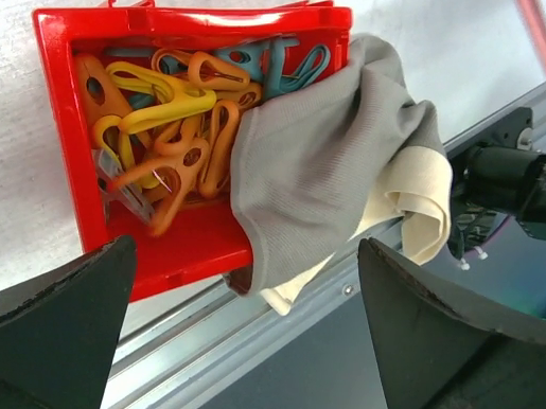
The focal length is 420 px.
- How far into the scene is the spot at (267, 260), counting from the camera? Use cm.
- about 21 cm
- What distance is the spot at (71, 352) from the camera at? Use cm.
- about 10 cm
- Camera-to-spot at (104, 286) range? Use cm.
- about 12 cm
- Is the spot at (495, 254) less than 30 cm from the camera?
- no
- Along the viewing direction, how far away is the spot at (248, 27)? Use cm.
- about 18 cm
